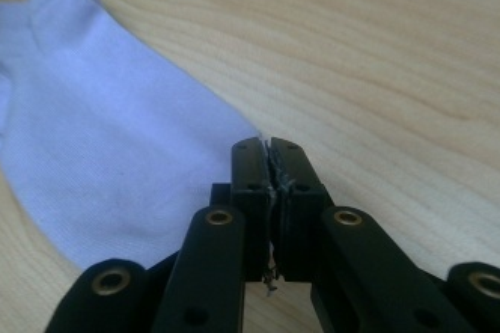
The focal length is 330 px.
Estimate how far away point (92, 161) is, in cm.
13.7
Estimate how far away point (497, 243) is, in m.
0.115
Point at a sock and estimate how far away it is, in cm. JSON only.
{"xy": [109, 136], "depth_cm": 13.9}
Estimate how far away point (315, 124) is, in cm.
14.0
